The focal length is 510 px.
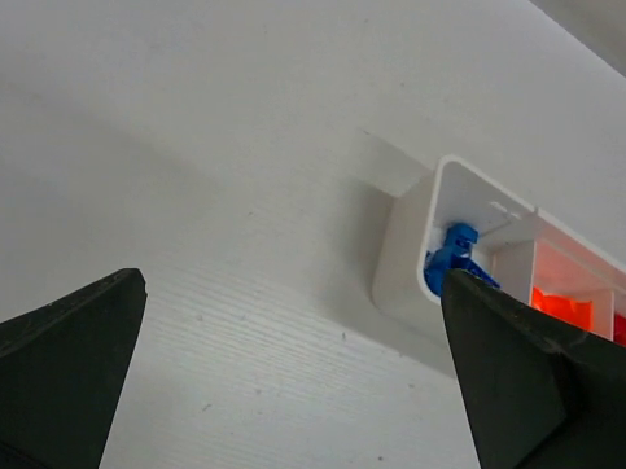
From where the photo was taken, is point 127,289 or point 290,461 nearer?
point 127,289

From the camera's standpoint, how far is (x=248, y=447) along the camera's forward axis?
264 mm

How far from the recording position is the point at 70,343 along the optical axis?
4.22 inches

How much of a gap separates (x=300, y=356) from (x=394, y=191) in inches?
5.49

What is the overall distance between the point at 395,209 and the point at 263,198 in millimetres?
93

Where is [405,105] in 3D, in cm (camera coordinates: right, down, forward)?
(7.2, -10.0, 39.2)

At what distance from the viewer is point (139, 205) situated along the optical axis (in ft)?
0.90

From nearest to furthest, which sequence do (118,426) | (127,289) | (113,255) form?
(127,289)
(118,426)
(113,255)

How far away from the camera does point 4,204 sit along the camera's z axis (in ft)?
0.80

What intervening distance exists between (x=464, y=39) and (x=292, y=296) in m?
0.30

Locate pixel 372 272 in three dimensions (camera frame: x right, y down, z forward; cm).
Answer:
(3.9, 2.5, 33.2)

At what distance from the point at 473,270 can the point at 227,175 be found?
17.6cm

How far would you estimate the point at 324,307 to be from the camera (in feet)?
1.01

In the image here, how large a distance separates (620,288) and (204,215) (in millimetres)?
304

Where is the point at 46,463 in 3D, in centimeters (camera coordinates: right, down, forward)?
(-5.1, 4.4, 9.8)

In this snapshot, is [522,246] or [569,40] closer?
[522,246]

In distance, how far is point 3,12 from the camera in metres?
0.27

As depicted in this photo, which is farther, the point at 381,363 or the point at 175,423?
the point at 381,363

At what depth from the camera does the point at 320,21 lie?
0.38m

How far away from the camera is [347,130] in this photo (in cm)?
35.7

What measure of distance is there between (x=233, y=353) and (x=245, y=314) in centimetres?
2.2

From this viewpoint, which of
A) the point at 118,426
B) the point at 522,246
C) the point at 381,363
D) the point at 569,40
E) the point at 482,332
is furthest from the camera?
the point at 569,40

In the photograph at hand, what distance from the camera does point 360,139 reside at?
360mm
